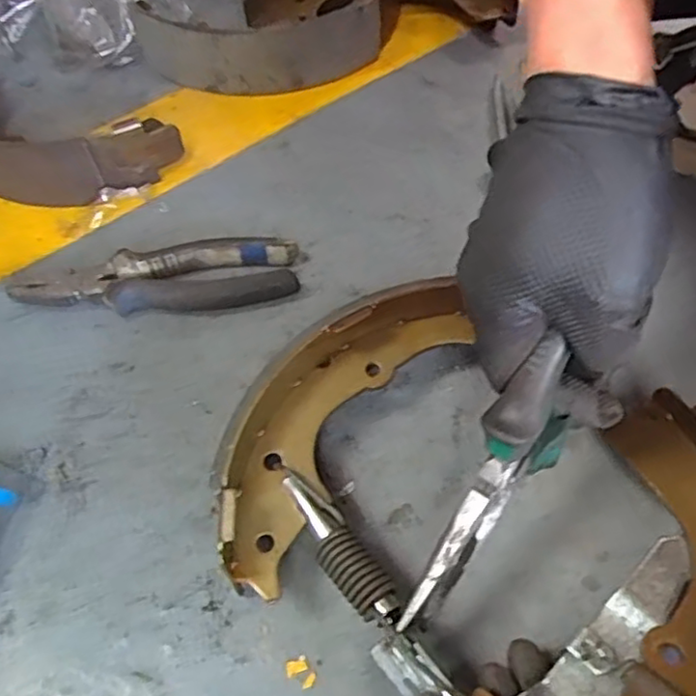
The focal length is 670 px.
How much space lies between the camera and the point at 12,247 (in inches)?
18.92

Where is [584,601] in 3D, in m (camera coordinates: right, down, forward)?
(0.115, 0.124, 0.325)

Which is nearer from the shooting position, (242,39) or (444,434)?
(444,434)

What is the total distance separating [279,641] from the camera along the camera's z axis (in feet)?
1.06

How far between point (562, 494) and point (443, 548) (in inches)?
4.31

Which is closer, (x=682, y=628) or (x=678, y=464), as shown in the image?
(x=682, y=628)

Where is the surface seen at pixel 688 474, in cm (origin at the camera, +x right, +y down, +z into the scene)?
(16.7, 6.2, 32.8)

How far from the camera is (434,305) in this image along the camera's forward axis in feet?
1.29

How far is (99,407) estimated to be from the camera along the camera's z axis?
0.40m

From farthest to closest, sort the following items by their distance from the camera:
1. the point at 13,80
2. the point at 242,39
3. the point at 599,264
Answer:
the point at 13,80 > the point at 242,39 > the point at 599,264

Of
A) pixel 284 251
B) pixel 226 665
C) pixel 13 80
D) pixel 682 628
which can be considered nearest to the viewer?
pixel 682 628

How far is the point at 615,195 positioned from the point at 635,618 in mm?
189

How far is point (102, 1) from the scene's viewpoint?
65.3 cm

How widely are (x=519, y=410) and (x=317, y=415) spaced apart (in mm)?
125

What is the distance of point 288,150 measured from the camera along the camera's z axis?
0.53 metres

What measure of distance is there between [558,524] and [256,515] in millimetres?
157

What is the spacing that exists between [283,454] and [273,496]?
0.080 ft

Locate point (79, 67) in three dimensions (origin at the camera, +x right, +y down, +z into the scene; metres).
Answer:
(-0.244, -0.256, 0.604)

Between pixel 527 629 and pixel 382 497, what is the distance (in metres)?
0.10

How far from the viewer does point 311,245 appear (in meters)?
0.47

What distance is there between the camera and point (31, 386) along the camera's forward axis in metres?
0.41

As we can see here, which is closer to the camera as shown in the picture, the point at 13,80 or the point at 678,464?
the point at 678,464

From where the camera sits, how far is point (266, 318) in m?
0.43
